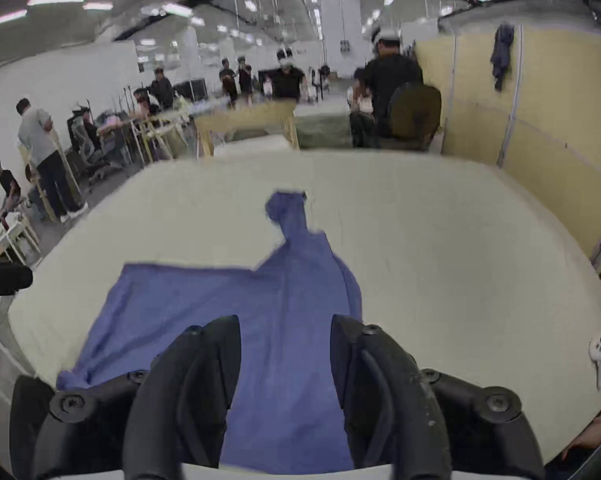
depth from camera for point (312, 36)

463.1 centimeters from the camera.

Point (121, 211) from point (232, 238), distance?

Straight line: 57.4 centimeters.

Need depth of point (382, 57) from the camera.

Around 106.2 centimeters.

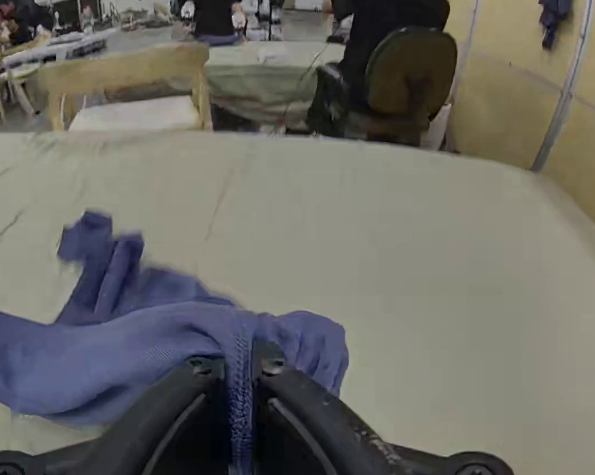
depth from camera for point (383, 264)

48.3 centimeters from the camera.

Point (412, 306) from point (383, 264), distance?

Straight line: 8.3 centimeters.

Need depth of point (174, 241) from the camera.

Around 47.1 centimeters.

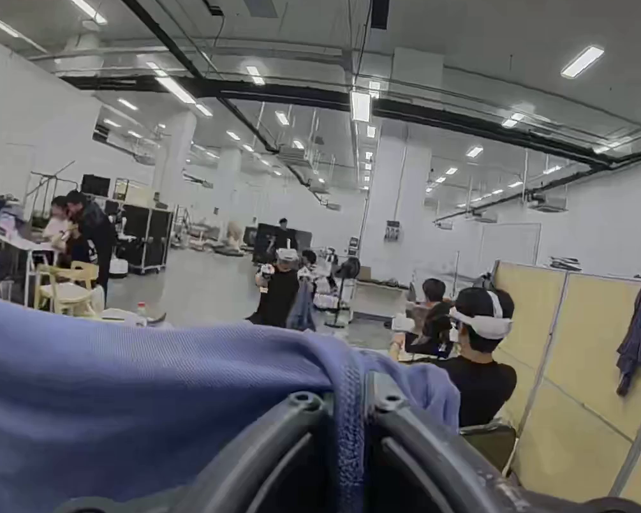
depth from camera for point (626, 162)

483.7 centimeters from the camera.

Point (363, 5) from point (487, 100), distance?

Straight line: 297.9 centimeters.

Need depth of point (581, 192) from the camera.

Around 790.7 centimeters.

